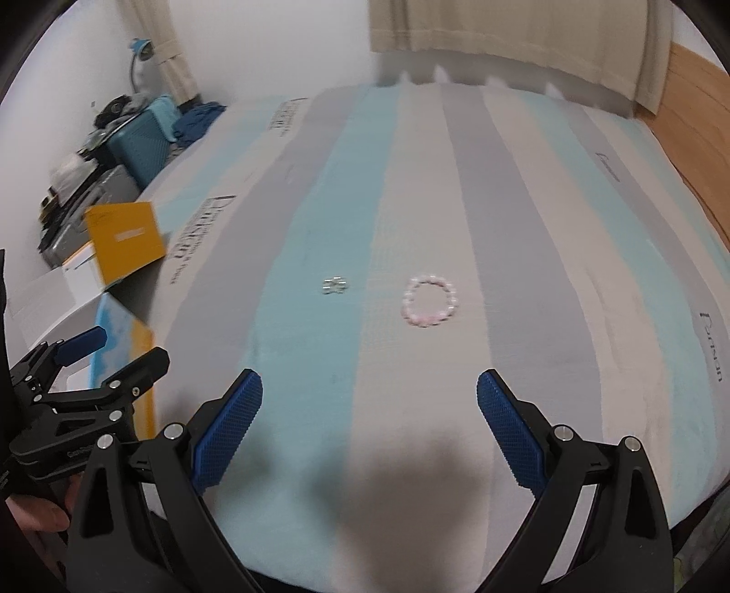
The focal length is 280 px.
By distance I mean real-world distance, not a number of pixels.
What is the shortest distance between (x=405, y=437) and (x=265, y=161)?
0.69 m

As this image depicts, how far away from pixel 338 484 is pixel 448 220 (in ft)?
1.30

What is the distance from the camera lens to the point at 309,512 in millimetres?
215

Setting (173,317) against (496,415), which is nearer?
(496,415)

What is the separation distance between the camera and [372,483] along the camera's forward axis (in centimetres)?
23.0

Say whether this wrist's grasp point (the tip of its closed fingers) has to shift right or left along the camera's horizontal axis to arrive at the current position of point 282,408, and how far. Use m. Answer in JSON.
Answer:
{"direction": "left", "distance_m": 0.100}

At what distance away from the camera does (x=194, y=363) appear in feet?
1.03

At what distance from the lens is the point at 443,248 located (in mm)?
392

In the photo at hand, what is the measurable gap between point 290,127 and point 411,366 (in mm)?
817

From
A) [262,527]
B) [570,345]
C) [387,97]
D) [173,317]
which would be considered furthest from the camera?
[387,97]

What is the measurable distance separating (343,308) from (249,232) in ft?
0.82

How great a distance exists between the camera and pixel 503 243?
15.21 inches

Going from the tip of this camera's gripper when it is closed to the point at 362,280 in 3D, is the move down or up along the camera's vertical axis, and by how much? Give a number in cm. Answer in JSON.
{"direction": "up", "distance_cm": 5.9}

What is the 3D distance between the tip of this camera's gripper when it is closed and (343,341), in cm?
19.4

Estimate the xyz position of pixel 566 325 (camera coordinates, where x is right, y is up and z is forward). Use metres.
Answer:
(0.248, -0.037, 0.296)

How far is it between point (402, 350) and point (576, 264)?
0.30 m

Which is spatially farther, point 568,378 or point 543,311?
point 543,311

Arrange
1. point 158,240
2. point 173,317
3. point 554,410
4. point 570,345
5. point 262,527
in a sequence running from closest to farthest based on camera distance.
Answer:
point 262,527 → point 554,410 → point 570,345 → point 173,317 → point 158,240

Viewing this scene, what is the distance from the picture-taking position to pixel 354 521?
20.8 centimetres

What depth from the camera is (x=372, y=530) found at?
201 mm

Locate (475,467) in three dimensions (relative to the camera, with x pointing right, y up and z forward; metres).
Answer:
(0.101, -0.168, 0.227)

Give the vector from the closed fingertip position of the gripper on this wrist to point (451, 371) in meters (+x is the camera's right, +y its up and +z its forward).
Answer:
(0.083, -0.044, 0.157)

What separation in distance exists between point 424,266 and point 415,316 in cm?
8.2

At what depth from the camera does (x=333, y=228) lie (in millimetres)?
440

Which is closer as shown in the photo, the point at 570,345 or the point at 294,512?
the point at 294,512

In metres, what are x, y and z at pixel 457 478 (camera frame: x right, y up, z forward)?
(0.083, -0.177, 0.223)

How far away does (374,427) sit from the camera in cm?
26.2
